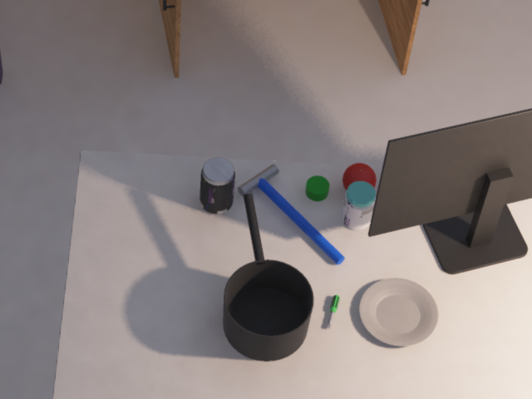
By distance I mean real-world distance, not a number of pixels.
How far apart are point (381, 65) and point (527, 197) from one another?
1.432 m

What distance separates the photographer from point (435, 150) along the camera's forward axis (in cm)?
325.3

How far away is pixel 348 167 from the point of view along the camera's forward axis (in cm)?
365.3

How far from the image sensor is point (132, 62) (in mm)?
4832

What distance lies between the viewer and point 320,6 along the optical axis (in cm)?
502.3

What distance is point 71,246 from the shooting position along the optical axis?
3544mm

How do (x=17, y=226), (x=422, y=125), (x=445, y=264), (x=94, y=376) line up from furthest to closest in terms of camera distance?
(x=422, y=125) → (x=17, y=226) → (x=445, y=264) → (x=94, y=376)

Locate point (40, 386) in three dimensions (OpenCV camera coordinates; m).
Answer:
(-0.615, 0.511, 4.155)

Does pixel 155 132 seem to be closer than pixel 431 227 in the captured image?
No

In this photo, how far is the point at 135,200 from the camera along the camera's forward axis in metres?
3.630

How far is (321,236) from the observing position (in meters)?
3.576

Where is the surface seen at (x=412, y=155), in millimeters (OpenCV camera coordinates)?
(312, -95, 3241)

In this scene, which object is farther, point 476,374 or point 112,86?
point 112,86

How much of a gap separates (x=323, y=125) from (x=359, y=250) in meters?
1.201

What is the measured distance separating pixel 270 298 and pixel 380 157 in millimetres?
1284

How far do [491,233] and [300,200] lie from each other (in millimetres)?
461

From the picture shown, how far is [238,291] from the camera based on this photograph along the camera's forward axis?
136.98 inches
